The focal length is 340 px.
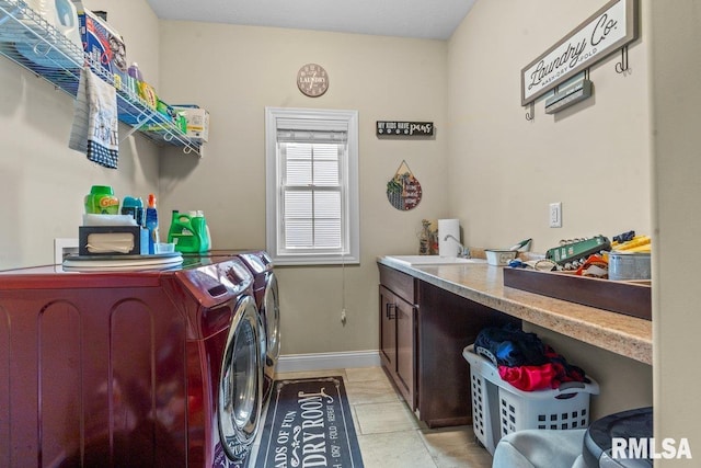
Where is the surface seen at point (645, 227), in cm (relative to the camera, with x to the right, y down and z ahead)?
(106, -2, 123)

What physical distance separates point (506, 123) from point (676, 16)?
1.83 meters

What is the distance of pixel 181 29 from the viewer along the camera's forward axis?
261cm

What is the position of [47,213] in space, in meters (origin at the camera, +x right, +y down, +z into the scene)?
(-1.28, -0.09, 1.45)

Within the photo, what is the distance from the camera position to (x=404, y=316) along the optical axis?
2.10 metres

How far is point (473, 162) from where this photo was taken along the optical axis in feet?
8.25

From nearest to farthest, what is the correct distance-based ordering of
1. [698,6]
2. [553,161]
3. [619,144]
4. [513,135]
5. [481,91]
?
[698,6], [619,144], [553,161], [513,135], [481,91]

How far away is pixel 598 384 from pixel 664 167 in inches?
55.7

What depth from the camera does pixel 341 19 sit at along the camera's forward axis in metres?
2.61

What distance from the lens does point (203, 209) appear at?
266 centimetres

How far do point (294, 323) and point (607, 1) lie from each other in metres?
2.60

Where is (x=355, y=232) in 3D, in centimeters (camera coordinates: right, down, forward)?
(4, -1, 279)

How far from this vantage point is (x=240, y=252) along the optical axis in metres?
2.02

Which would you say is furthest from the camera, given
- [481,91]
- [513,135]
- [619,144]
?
[481,91]

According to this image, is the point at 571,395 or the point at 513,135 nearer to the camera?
the point at 571,395

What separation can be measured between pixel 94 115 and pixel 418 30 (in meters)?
2.45

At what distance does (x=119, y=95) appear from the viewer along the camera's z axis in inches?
64.4

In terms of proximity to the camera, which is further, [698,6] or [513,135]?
[513,135]

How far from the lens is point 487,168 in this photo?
2320 mm

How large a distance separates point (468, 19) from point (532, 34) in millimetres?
908

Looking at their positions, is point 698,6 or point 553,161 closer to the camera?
point 698,6

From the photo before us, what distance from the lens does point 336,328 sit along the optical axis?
280 centimetres

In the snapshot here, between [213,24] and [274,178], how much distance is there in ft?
4.12
